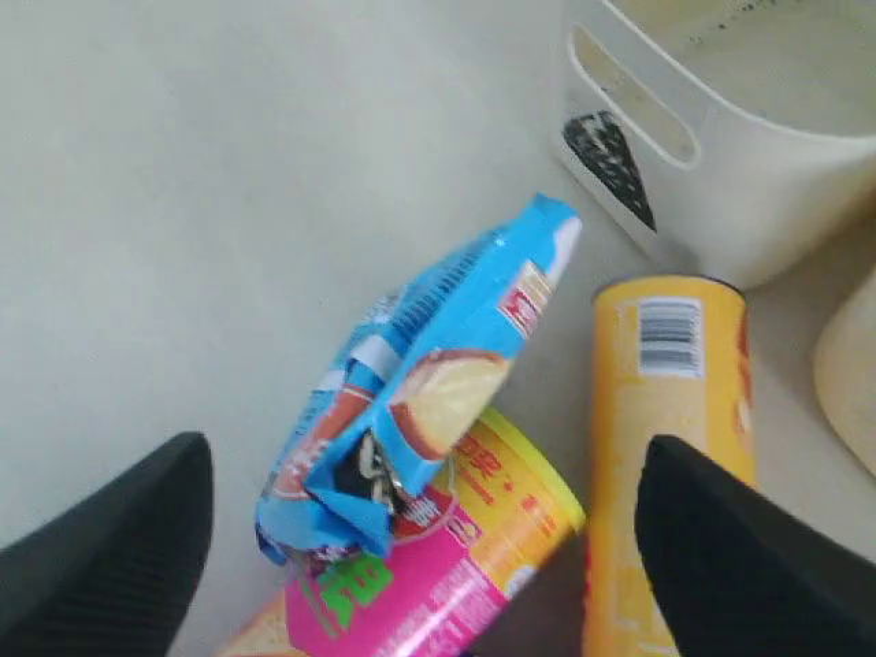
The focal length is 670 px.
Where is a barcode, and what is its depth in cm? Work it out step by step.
Pixel: (671, 320)
Edges: (672, 297), (672, 375)
Apparent size = 375 − 297 = 78 px
True size ≈ 3.4 cm
Distance = focal length × true size ÷ apparent size = 670 × 3.4 ÷ 78 = 29.2 cm
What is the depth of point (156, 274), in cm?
39.1
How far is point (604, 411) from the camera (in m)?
0.287
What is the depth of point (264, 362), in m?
0.363
